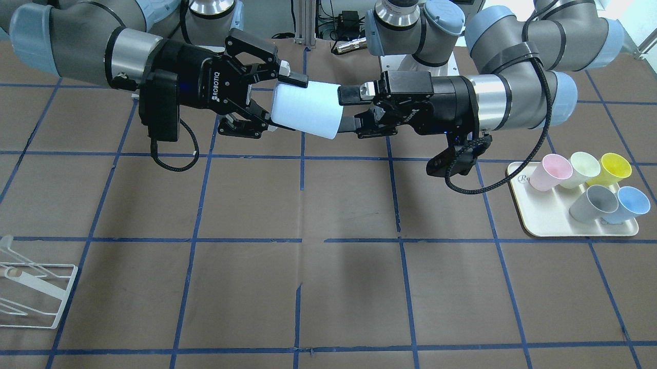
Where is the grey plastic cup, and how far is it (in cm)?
(596, 200), 88.6 cm
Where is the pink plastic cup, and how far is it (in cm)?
(553, 168), 92.9 cm
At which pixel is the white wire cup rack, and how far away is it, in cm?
(54, 281), 77.3 cm
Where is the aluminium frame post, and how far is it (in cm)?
(305, 10), 109.4 cm
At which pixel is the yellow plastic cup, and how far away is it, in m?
(614, 168), 0.937 m
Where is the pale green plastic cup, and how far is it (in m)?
(584, 166), 0.930 m
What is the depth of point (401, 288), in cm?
80.7
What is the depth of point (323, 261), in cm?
83.0
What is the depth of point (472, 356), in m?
0.742
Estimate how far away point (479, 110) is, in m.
0.445
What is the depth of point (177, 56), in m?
0.418
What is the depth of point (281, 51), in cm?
117.2
